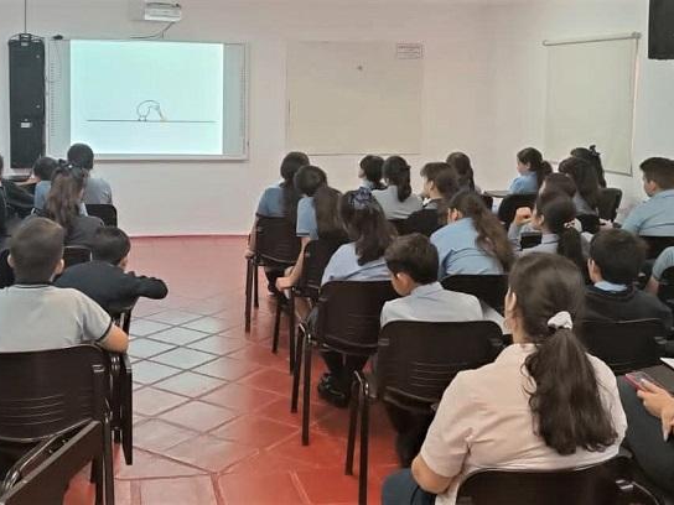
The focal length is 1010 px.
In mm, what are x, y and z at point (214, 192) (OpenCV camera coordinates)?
(-1201, -591, 9874)

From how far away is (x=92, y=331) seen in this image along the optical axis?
3.03 meters

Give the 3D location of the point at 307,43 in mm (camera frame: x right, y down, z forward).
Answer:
(-286, -2026, 9812)

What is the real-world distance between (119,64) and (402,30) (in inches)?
110

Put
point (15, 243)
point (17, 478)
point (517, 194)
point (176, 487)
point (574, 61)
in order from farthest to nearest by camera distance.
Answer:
point (574, 61), point (517, 194), point (176, 487), point (15, 243), point (17, 478)

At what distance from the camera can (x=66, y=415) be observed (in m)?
2.93

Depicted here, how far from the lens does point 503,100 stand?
33.4 feet

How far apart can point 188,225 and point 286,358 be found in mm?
4694

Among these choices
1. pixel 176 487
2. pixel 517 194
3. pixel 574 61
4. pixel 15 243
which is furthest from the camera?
pixel 574 61

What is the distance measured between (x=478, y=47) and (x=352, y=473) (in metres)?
7.26

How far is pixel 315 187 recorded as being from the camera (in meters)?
5.92

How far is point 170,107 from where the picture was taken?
965 cm

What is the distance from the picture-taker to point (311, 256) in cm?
495

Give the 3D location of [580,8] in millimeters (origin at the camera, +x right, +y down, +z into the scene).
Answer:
(2039, -2059, 8684)

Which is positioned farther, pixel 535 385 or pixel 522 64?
pixel 522 64

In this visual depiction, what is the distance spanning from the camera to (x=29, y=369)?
9.26 ft

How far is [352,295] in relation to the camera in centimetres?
405

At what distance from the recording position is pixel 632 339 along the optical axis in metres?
3.34

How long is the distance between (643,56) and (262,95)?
361 cm

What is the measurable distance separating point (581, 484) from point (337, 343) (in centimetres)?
200

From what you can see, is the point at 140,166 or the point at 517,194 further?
the point at 140,166

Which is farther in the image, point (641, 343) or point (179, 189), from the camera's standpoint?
point (179, 189)

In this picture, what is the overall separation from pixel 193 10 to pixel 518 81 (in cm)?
317
